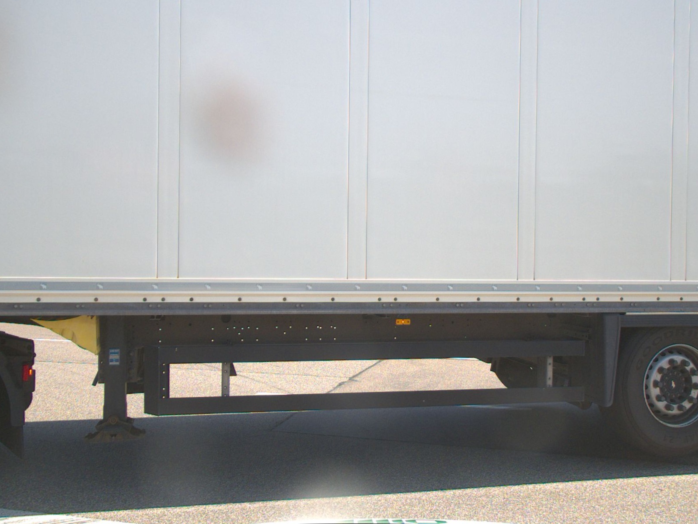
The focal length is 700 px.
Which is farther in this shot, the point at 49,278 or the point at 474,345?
the point at 474,345

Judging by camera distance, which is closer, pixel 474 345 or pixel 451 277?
pixel 451 277

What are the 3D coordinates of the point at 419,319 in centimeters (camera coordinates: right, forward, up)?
(49, 481, -37)

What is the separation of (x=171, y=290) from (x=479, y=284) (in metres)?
2.05

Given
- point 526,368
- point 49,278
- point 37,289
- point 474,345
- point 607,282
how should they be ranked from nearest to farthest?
point 37,289 → point 49,278 → point 607,282 → point 526,368 → point 474,345

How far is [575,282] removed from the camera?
4934mm

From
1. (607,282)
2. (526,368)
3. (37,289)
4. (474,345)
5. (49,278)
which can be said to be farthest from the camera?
(474,345)

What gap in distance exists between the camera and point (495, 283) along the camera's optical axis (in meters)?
5.02

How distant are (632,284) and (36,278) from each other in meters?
4.07

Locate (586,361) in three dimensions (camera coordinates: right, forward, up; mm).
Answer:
(1831, 5416, -731)

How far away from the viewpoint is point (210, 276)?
15.7 feet

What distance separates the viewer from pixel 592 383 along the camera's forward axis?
5.15 metres

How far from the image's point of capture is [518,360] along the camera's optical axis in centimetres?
691

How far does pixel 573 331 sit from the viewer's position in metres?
5.32

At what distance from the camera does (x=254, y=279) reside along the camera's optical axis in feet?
15.7

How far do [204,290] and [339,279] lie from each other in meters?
0.98

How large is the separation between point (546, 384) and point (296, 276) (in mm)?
3447

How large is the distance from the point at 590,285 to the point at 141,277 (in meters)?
3.11

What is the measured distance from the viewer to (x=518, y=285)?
4878mm

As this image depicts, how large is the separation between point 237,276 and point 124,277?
742 mm

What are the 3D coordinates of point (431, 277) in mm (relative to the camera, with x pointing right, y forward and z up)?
(593, 5082, -103)

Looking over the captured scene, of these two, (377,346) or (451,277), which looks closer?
(451,277)

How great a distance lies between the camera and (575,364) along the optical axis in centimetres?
547
